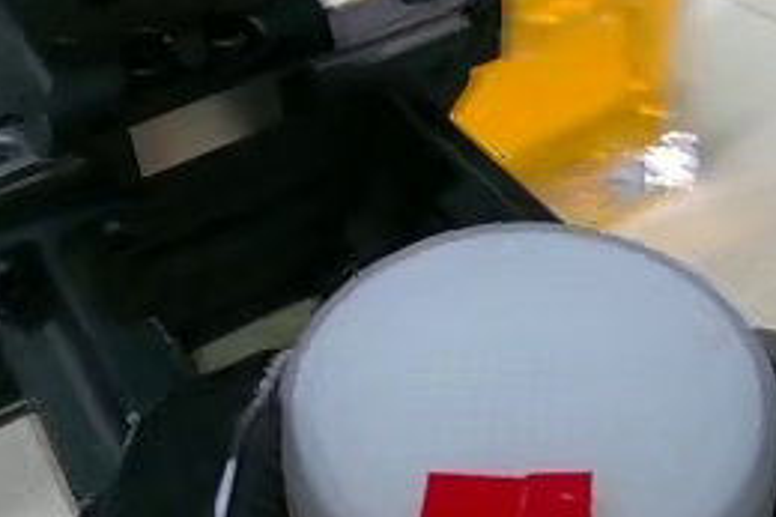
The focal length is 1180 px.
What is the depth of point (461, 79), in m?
0.162
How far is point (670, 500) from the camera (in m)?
0.075
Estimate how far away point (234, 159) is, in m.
0.147
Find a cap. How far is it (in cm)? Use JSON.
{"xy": [535, 434], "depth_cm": 7.9}
